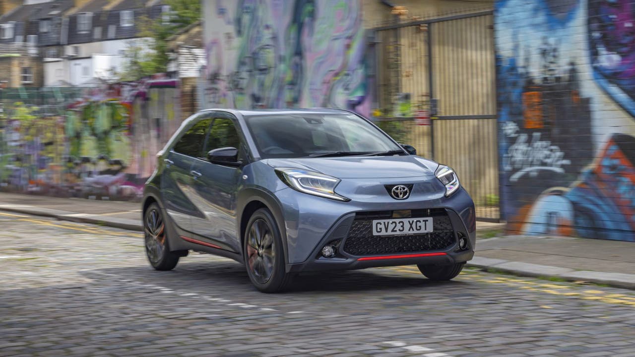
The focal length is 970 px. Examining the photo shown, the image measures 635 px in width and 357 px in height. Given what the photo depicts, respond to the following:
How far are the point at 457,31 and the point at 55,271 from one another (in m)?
6.73

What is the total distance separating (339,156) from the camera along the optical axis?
8312 mm

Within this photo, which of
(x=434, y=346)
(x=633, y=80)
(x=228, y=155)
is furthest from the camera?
(x=633, y=80)

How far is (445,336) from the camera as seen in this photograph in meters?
5.97

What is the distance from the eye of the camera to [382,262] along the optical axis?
25.0ft

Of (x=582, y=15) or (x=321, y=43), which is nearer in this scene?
(x=582, y=15)

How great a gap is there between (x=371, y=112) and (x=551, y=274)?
686 cm

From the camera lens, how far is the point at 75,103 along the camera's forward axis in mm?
22328

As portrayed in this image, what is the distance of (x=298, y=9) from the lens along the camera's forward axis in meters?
17.2

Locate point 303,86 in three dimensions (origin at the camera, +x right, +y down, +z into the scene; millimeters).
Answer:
(-248, -1612, 16984)

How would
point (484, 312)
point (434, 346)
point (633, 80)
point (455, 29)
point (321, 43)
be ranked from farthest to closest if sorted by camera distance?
point (321, 43), point (455, 29), point (633, 80), point (484, 312), point (434, 346)

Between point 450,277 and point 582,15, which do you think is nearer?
point 450,277

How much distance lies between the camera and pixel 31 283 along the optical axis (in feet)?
30.2

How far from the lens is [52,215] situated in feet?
59.5

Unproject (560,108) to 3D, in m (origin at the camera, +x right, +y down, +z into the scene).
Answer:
(2.87, -0.82, 11.45)

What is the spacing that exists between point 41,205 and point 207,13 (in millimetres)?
5385

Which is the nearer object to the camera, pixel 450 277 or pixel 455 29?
pixel 450 277

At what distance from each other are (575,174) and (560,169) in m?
0.23

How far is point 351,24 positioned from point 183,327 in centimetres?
984

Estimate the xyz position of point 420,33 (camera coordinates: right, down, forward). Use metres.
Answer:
(1.53, -2.14, 14.37)

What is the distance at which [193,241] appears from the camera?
9164 mm

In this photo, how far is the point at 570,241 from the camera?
11141mm

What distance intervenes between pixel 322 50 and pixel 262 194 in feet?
29.4
